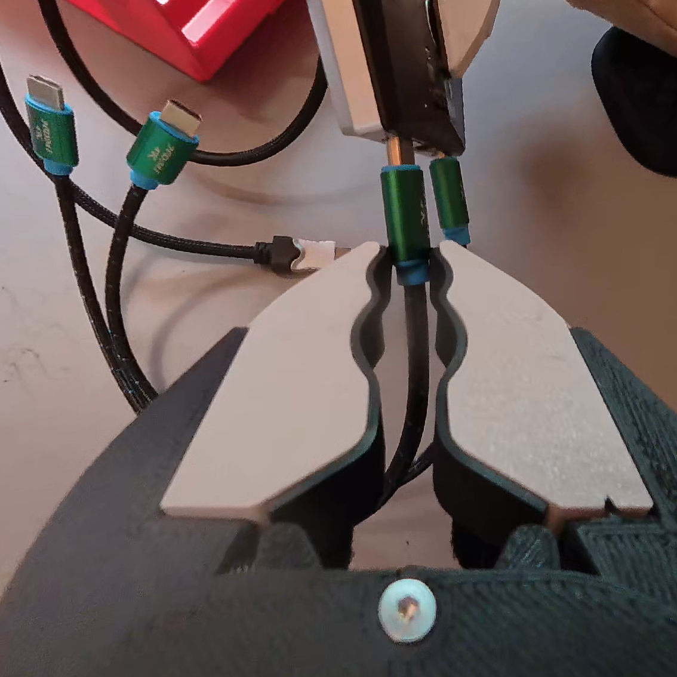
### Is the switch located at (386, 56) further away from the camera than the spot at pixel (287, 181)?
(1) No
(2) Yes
(1) No

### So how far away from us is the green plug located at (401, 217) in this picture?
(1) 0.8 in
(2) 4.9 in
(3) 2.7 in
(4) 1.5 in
(2) 4.9 in

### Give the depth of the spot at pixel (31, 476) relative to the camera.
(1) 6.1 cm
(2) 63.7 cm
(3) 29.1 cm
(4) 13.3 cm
(3) 29.1 cm

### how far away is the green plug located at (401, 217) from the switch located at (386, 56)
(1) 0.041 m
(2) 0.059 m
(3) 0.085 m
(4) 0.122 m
(1) 0.041 m

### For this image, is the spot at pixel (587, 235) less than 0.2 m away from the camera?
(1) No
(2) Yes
(1) No

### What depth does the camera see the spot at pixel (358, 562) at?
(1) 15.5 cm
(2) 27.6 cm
(2) 27.6 cm

